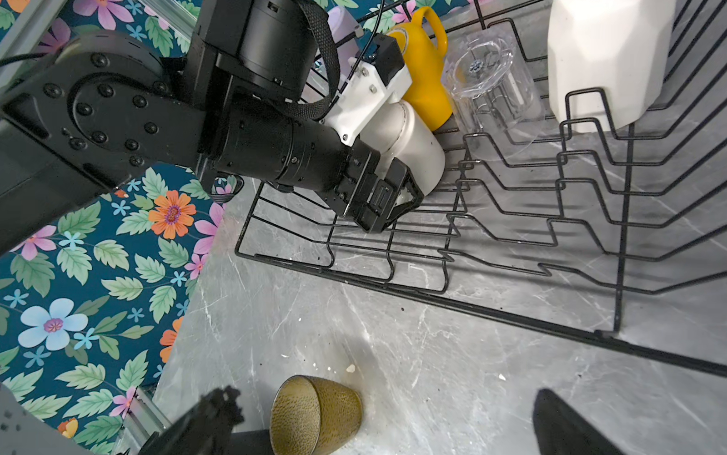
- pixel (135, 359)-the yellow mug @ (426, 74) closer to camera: yellow mug @ (426, 74)
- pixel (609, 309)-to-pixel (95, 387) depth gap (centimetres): 39.4
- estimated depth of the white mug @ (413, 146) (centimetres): 31.1
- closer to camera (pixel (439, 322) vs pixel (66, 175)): pixel (66, 175)
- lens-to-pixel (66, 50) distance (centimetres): 15.5
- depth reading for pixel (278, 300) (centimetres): 50.0
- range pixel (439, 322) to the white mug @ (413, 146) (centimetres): 17.6
